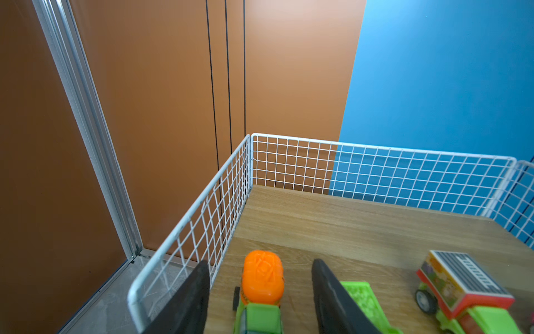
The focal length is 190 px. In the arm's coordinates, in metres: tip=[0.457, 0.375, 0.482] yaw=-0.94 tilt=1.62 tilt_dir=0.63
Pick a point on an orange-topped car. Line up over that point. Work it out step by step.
Orange-topped car: pixel (261, 277)
Spot straight below the gripper: (258, 270)
Error right in the image ≈ 0.001 m
Error up in the image ≈ -0.003 m
Image right, in the arm's axes = (cos(yaw), sin(yaw)) = (cos(-0.94), sin(-0.94)) = (0.590, -0.808)
Image up, in the arm's axes = (-sin(yaw), cos(yaw)) = (0.808, 0.590)
Move = error right × image right + error up × image up = 0.001 × (0.590, -0.808) + (-0.003) × (0.808, 0.590) = (-0.002, -0.003) m
Target = tip + move = (0.457, 0.375) + (-0.002, -0.003) = (0.455, 0.372) m
Length of the move = √((-0.002)² + (-0.003)²) = 0.004 m
Lined up to begin with (within 0.02 m)? 0.004 < 0.02, so yes
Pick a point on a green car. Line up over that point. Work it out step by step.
Green car: pixel (361, 298)
Spot straight below the gripper: (258, 270)
Error right in the image ≈ 0.058 m
Error up in the image ≈ 0.001 m
Image right, in the arm's axes = (cos(yaw), sin(yaw)) = (cos(-0.94), sin(-0.94)) = (0.590, -0.808)
Image up, in the arm's axes = (-sin(yaw), cos(yaw)) = (0.808, 0.590)
Move = error right × image right + error up × image up = 0.058 × (0.590, -0.808) + 0.001 × (0.808, 0.590) = (0.035, -0.046) m
Target = tip + move = (0.457, 0.375) + (0.035, -0.046) = (0.492, 0.329) m
Length of the move = √(0.035² + (-0.046)²) = 0.058 m
Lined up to begin with (within 0.02 m)? 0.058 ≥ 0.02, so no
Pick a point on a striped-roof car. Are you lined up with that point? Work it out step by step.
Striped-roof car: pixel (465, 284)
Spot straight below the gripper: (258, 270)
Error right in the image ≈ 0.118 m
Error up in the image ≈ 0.004 m
Image right, in the arm's axes = (cos(yaw), sin(yaw)) = (cos(-0.94), sin(-0.94)) = (0.590, -0.808)
Image up, in the arm's axes = (-sin(yaw), cos(yaw)) = (0.808, 0.590)
Move = error right × image right + error up × image up = 0.118 × (0.590, -0.808) + 0.004 × (0.808, 0.590) = (0.073, -0.093) m
Target = tip + move = (0.457, 0.375) + (0.073, -0.093) = (0.530, 0.282) m
Length of the move = √(0.073² + (-0.093)²) = 0.118 m
Lined up (within 0.02 m)? 0.118 ≥ 0.02, so no
